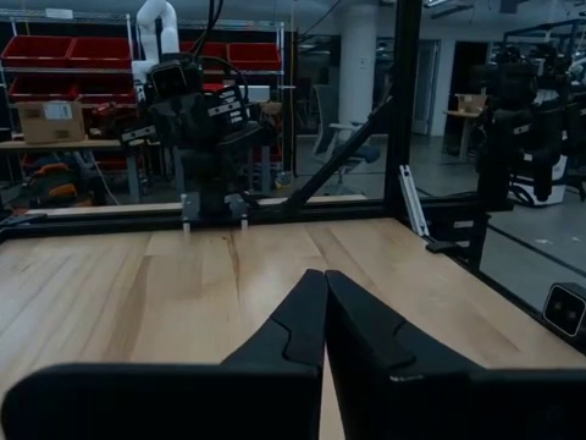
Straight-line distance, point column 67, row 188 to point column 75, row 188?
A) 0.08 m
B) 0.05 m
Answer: B
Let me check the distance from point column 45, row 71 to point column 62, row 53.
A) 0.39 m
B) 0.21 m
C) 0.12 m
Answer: B
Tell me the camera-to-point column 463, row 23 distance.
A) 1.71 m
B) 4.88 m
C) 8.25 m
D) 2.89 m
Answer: B
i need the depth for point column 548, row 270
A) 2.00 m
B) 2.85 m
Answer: B
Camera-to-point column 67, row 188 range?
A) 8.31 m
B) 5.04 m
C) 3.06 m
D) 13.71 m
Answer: C
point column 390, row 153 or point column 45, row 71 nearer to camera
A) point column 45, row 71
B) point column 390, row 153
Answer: B
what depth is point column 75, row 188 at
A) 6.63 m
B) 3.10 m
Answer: B
